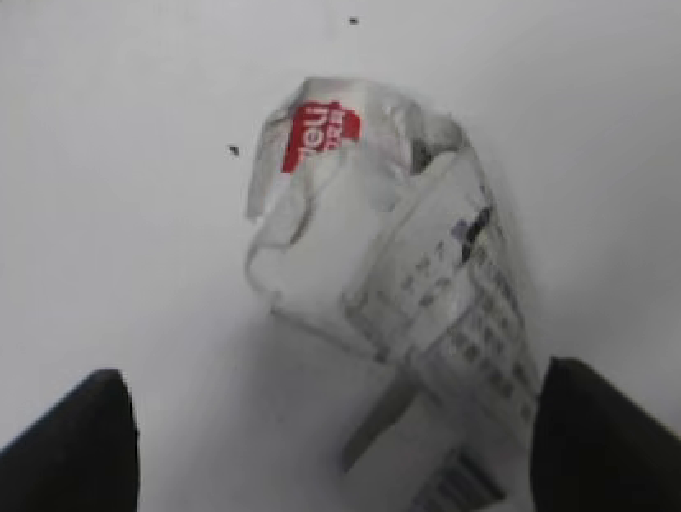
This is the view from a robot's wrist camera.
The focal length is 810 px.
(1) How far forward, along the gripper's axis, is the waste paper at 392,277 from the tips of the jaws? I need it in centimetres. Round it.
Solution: 4
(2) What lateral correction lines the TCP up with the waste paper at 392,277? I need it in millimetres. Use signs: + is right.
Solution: +12
